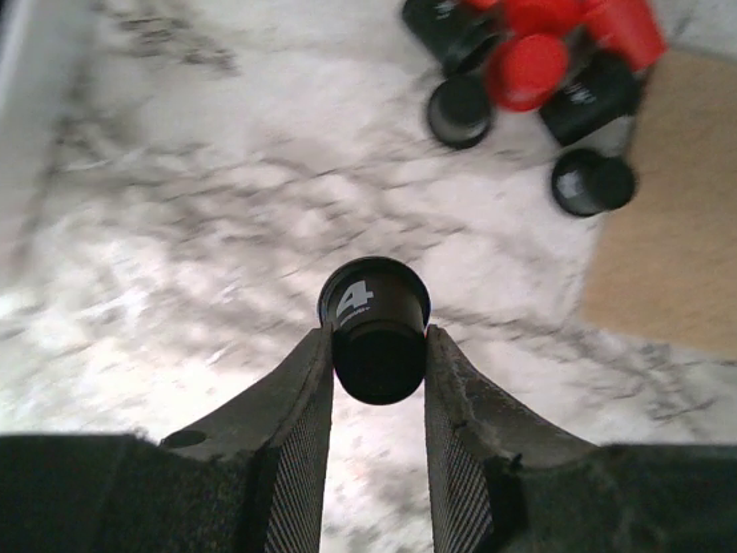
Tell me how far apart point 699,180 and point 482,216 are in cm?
11.5

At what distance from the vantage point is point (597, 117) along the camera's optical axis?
0.249 metres

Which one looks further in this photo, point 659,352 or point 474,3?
point 659,352

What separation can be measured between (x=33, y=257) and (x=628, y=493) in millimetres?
347

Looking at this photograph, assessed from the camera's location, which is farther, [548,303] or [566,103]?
[548,303]

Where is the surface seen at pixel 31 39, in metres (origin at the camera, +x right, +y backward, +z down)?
(-0.149, -0.234, -0.105)

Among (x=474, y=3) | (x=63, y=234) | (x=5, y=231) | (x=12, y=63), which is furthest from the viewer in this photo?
(x=63, y=234)

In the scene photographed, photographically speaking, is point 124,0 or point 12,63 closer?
point 12,63

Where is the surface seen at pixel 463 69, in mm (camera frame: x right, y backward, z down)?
(48, -260, -103)

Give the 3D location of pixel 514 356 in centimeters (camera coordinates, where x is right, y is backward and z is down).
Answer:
(8.4, -29.7, 4.6)

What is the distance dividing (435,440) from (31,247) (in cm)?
29.5

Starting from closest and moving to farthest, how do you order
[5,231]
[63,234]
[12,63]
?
[12,63]
[5,231]
[63,234]

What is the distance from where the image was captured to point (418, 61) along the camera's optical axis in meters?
0.276

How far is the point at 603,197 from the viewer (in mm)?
242

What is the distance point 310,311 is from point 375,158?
0.093 metres

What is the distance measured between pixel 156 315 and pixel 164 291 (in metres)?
0.015

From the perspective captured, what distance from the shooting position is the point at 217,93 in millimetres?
286

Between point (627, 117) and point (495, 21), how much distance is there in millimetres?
88

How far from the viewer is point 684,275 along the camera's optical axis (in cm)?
27.7

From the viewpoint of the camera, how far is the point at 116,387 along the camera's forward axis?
1.037 ft

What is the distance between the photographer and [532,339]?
11.62 inches

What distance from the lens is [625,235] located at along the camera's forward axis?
0.909 ft

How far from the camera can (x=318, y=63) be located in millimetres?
280
